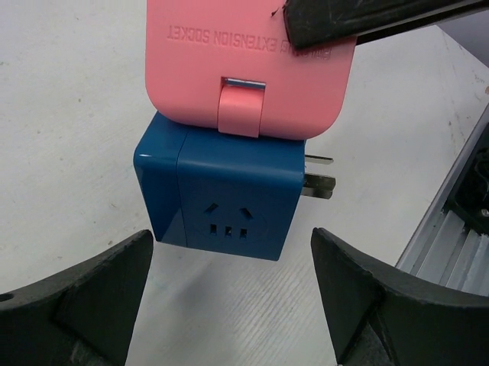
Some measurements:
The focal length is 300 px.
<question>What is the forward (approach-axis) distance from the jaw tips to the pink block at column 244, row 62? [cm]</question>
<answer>about 0.7 centimetres</answer>
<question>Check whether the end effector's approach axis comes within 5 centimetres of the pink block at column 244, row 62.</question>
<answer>no</answer>
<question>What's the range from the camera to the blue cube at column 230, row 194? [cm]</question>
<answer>about 10.2 centimetres</answer>
